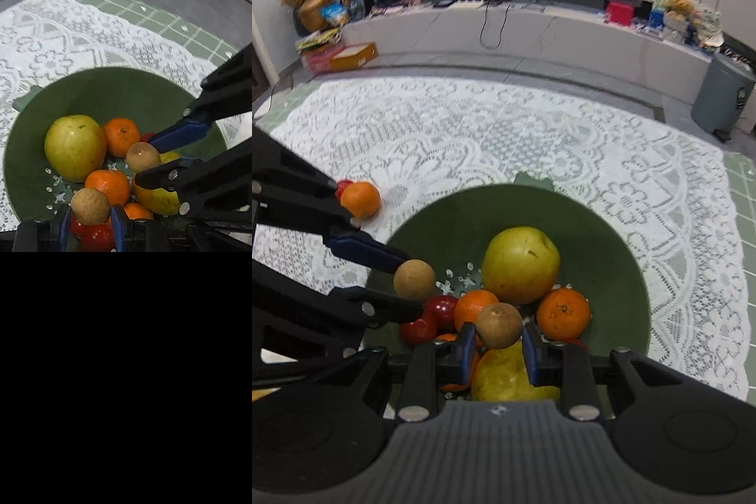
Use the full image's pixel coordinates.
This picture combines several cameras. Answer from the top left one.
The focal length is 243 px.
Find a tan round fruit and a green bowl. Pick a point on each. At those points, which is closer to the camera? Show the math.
Tan round fruit: pixel (91, 206), depth ≈ 14.8 cm
Green bowl: pixel (109, 88), depth ≈ 25.6 cm
Depths: 14.8 < 25.6
Closer to the camera: tan round fruit
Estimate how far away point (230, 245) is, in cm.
7.8
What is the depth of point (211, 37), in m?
0.40
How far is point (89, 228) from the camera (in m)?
0.21
